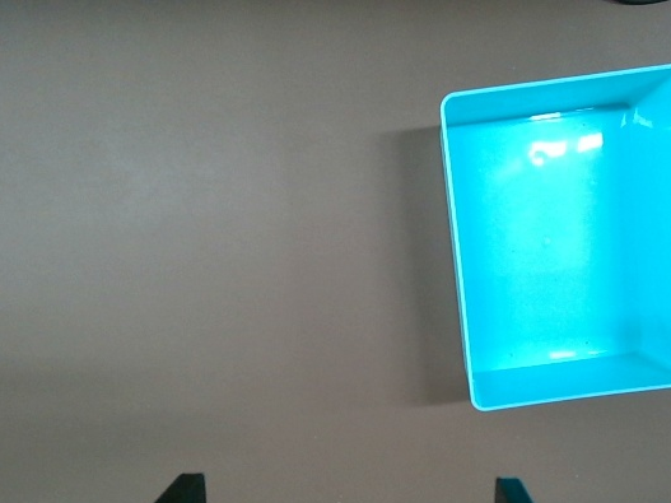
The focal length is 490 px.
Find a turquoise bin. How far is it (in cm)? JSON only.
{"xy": [569, 171], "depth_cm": 57.6}
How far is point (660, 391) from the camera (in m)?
0.619
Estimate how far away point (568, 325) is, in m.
0.607
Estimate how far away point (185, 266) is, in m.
0.594
